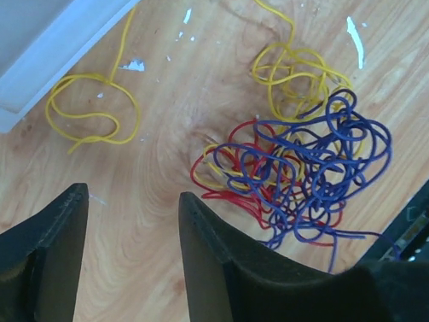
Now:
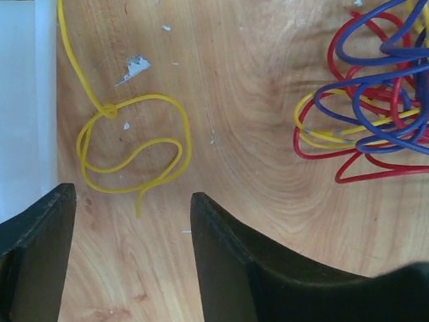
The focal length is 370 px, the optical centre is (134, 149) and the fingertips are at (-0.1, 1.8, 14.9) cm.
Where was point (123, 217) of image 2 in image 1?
[45, 154]
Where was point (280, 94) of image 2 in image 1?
[195, 136]
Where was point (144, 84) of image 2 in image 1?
[131, 78]
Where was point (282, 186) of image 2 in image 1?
[159, 192]
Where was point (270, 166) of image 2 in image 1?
[162, 175]
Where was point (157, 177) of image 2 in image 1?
[91, 137]
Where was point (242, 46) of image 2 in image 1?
[197, 98]
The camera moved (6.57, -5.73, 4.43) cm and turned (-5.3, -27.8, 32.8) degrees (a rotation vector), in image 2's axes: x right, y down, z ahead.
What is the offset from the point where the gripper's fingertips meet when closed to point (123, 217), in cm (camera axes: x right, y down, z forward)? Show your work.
Same point in image 1: (45, 154)
Lens distortion: small
Without the rotation = (45, 154) rotated by (5.3, 27.8, -32.8) degrees = (226, 117)
Parallax in x = 226 - 123 = 103 px
Pixels from centre = 226 - 134 = 92 px
Depth = (focal length * move right - pixels from centre * move ahead) / parallax = (370 * 6.57 - 92 * 4.43) / 103 = (2430.9 - 407.56) / 103 = 2023.34 / 103 = 19.6 cm
Right of the camera = (x - centre x) * depth / focal length = (123 - 134) * 19.6 / 370 = -0.6 cm
Down from the camera = (y - centre y) * depth / focal length = (217 - 149) * 19.6 / 370 = 3.6 cm
Offset = (right, down, depth) - fingertips = (-0.6, 3.6, 19.6) - (-0.1, 1.8, 14.9) = (-0.5, 1.8, 4.7) cm
Would the fingertips close on that exact spot? no
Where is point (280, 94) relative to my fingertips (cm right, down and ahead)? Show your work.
Same point in image 1: (195, 136)
Lens distortion: small
Without the rotation = (195, 136) rotated by (5.3, 27.8, -32.8) degrees = (370, -1)
Parallax in y = -1 - 94 = -95 px
Pixels from centre = -1 - 149 = -150 px
Depth = (focal length * move down - pixels from centre * move ahead) / parallax = (370 * (-5.73) - (-150) * 4.43) / (-95) = (-2120.1 - (-664.5)) / (-95) = -1455.6 / (-95) = 15.3 cm
Right of the camera = (x - centre x) * depth / focal length = (280 - 134) * 15.3 / 370 = 6.0 cm
Down from the camera = (y - centre y) * depth / focal length = (94 - 149) * 15.3 / 370 = -2.3 cm
Offset = (right, down, depth) - fingertips = (6.0, -2.3, 15.3) - (-0.1, 1.8, 14.9) = (6.1, -4.1, 0.4) cm
Would the fingertips close on that exact spot? no
